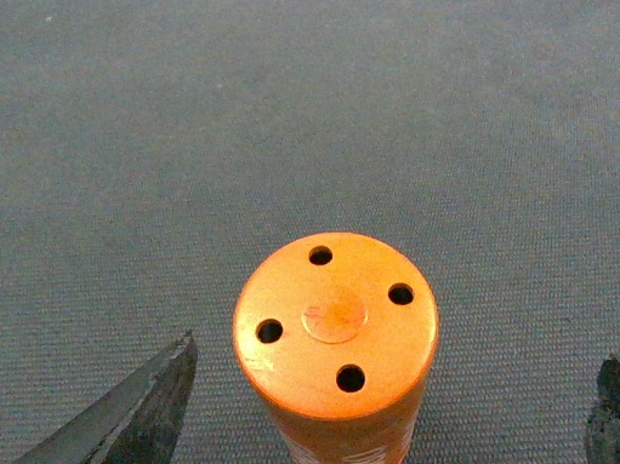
Is pixel x=458, y=185 farther from the camera than pixel x=198, y=407, or is it the other way around? -> pixel x=458, y=185
I want to know how far pixel x=66, y=176 is from the camera. (Unit: centimeters) Roughly is fine. -> 27
Which is closest to the camera between pixel x=396, y=372 and pixel x=333, y=112? -> pixel x=396, y=372
